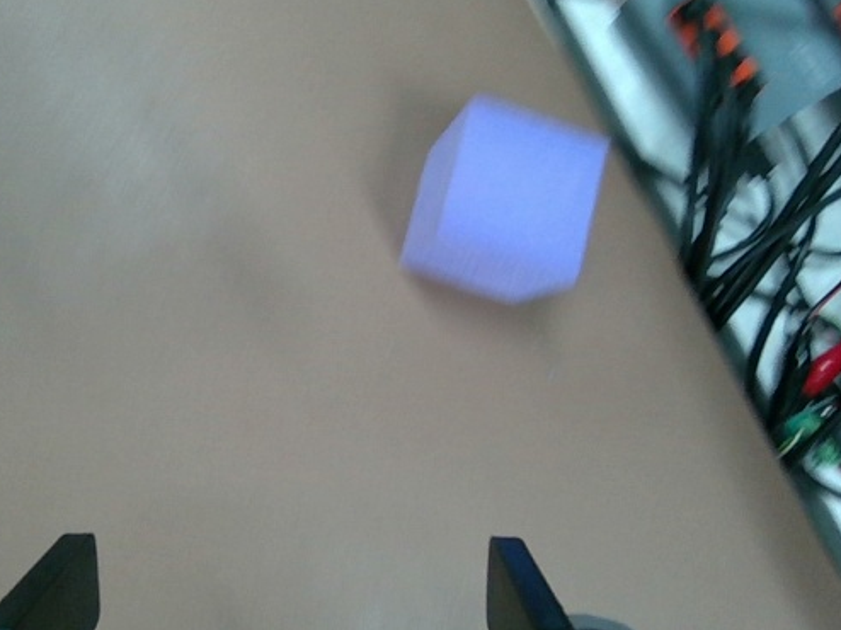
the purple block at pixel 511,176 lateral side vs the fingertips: Right
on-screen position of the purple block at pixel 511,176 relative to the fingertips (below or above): Above
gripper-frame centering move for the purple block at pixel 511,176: Right: 8.1 centimeters and up: 11.2 centimeters
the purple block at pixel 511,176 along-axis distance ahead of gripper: 10.7 centimeters
